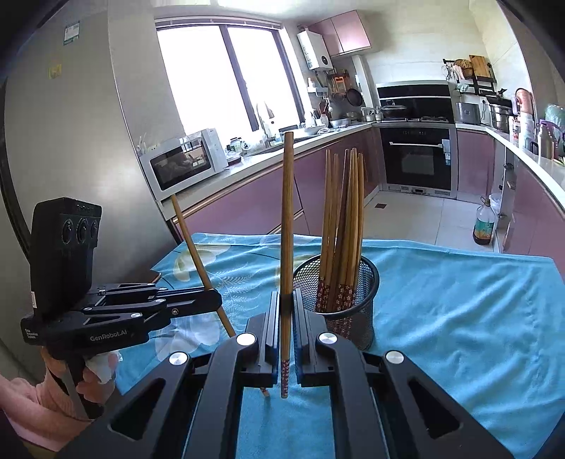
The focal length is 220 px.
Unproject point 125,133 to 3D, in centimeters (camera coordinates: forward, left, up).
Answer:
(49.0, 50.7, 35.6)

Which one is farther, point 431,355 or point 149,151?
point 149,151

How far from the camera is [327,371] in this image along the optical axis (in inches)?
2.62

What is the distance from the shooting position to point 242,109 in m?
1.61

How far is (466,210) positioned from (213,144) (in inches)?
84.34

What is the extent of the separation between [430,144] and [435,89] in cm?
74.2

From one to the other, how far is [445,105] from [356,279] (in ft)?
8.37

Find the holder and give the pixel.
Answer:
(367, 282)

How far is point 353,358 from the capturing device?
66 millimetres

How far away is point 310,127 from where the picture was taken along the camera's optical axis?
172.8 cm

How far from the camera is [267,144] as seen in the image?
162.7 centimetres

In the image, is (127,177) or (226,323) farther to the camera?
(127,177)

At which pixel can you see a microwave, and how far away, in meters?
(184,164), 0.919 meters

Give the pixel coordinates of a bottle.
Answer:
(484, 226)

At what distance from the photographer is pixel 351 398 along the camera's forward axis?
0.05 metres

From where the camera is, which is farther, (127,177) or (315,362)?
(127,177)

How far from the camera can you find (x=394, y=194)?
211.5 cm

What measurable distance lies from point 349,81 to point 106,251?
2.99m

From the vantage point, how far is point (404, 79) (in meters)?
1.68

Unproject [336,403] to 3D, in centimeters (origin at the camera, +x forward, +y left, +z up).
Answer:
(5.3, -1.7, -5.0)
